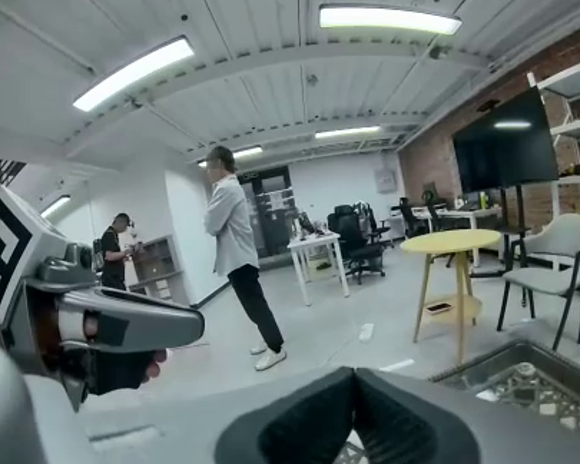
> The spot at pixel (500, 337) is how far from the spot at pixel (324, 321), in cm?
155.0 cm
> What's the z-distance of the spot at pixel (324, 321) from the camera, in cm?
200.6 cm
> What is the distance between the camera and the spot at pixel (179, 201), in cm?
401.1 cm
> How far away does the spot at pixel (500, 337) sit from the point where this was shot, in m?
0.853 m
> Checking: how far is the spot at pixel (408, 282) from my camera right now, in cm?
233.9 cm
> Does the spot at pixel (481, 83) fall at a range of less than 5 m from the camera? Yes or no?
yes
